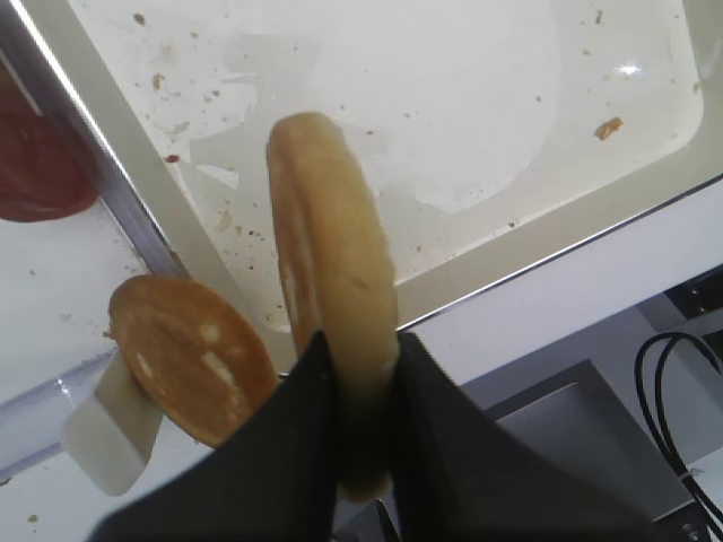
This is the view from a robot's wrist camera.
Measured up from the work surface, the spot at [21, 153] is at 5 cm.
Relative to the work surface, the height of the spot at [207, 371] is 6 cm.
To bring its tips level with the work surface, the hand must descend 14 cm.
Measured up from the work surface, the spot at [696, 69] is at 0 cm.
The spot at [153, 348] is 4 cm above the work surface.
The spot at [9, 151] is 5 cm above the work surface.
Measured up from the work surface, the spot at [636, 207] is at 2 cm.
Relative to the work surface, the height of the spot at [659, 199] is 2 cm.
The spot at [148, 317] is 5 cm above the work surface.
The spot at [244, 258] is 0 cm above the work surface.
